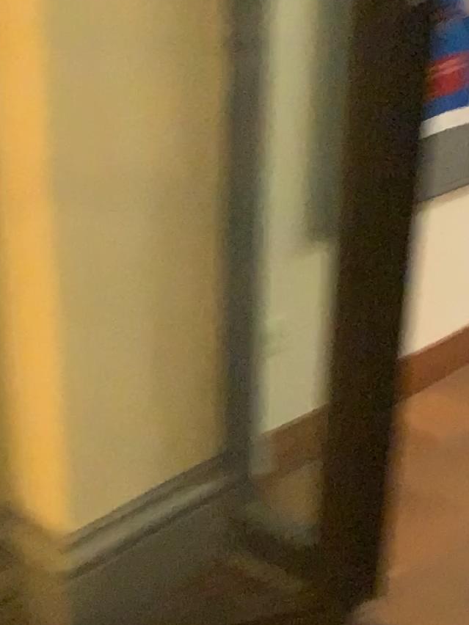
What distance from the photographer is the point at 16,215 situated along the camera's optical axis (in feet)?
6.23

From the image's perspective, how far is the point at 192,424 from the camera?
2311 mm

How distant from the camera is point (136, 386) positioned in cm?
213

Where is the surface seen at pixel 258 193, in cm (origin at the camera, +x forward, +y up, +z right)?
(179, 18, 4)

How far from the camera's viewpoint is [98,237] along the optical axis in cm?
195

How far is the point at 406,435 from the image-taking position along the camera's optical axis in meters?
2.88

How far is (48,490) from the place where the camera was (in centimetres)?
208

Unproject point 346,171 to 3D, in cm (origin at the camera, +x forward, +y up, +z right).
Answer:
(178, 21, 17)

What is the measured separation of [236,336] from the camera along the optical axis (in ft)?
7.29

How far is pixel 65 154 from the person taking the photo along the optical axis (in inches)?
72.9

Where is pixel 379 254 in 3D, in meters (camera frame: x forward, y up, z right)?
(1.88, 0.09, 0.23)

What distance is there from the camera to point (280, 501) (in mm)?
2405
